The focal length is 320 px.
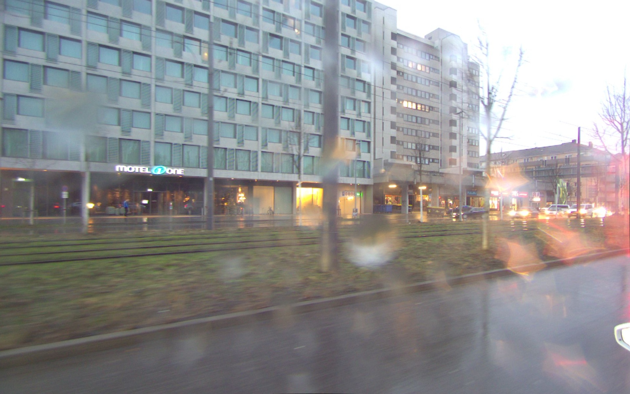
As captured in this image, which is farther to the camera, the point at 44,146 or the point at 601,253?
the point at 44,146

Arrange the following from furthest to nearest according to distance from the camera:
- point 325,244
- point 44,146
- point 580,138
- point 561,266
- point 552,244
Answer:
point 44,146
point 580,138
point 552,244
point 561,266
point 325,244

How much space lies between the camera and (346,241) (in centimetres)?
999

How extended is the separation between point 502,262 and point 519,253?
1490mm

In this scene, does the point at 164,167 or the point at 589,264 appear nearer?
the point at 589,264

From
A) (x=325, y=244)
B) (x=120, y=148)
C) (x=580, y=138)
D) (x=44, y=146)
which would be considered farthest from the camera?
(x=120, y=148)

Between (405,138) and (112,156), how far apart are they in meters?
53.3

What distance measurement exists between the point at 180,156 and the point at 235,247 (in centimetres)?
2955

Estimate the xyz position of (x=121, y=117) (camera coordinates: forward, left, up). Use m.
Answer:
(31.80, 19.31, 7.74)

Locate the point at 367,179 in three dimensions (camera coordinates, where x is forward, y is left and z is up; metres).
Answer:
(47.20, -7.28, 2.75)

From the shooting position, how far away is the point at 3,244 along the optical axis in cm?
889

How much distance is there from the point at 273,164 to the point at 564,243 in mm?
33024

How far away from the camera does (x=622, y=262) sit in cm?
880

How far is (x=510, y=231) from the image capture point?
553 inches

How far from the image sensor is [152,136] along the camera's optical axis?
33.0m

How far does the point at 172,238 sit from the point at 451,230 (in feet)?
36.7

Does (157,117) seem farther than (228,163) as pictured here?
No

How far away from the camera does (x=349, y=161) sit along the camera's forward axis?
48.3 m

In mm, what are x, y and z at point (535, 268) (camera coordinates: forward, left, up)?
(7068, -4759, -1455)

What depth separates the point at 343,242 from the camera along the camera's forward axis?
9711 mm

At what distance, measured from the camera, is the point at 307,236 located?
36.4 ft

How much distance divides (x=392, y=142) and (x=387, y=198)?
1188 centimetres

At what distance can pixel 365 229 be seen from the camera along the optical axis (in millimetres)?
14071
